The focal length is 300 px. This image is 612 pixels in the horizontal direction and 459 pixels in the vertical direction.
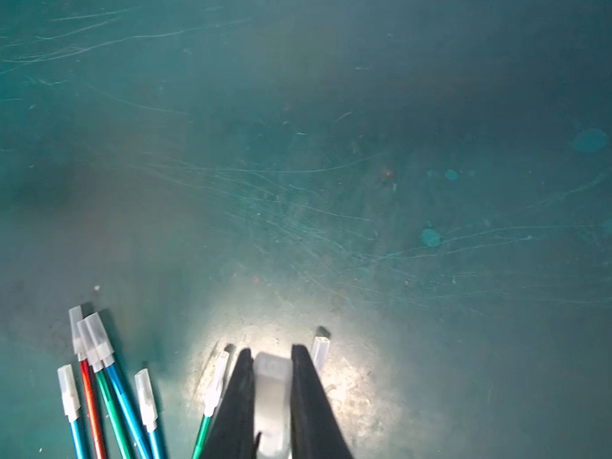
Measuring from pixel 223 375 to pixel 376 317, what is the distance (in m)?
0.14

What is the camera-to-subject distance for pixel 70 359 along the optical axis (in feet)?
0.94

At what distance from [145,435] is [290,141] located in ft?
0.93

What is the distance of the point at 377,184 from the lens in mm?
242

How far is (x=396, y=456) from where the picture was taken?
0.25 metres

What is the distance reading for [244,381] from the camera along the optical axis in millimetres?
81

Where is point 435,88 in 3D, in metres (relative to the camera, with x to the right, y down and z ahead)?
(0.096, -0.100, 0.233)

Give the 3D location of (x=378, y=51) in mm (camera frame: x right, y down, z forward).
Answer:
(56, -133, 237)

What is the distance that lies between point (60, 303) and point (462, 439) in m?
0.37

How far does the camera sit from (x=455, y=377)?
244 millimetres

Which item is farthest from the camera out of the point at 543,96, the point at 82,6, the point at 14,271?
the point at 14,271

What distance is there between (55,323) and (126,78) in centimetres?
24.7

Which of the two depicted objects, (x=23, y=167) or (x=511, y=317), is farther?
(x=23, y=167)

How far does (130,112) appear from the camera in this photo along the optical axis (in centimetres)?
26.6

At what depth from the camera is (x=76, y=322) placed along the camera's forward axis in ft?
0.91

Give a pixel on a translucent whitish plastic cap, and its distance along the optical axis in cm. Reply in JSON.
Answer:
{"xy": [272, 401], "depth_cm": 8.5}

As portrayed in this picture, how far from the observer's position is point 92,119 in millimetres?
272
